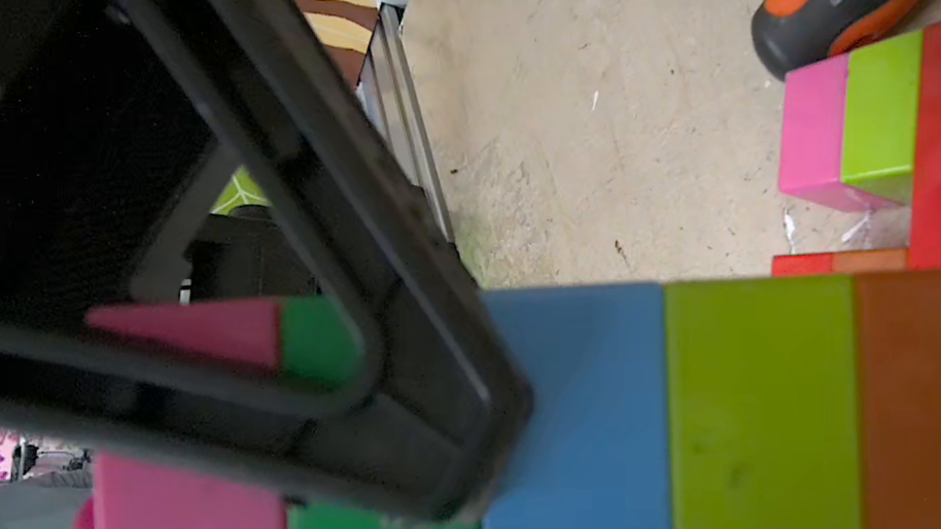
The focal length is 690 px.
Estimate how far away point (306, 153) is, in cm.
6.3
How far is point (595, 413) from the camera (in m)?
0.070
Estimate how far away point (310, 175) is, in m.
0.063
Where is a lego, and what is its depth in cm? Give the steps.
Pixel: (761, 339)
Opposite edges: (671, 445), (857, 439)
Size in pixels = sqrt((857 - 671)^2 + (445 - 439)^2) = 186 px
Real size: about 1.9 cm
Distance from the camera = focal length * real size / size in pixels = 690 * 1.9 / 186 = 7.0 cm
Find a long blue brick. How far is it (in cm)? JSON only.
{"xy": [576, 523], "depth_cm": 7.0}
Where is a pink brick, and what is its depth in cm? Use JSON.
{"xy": [816, 85], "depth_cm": 18.4}
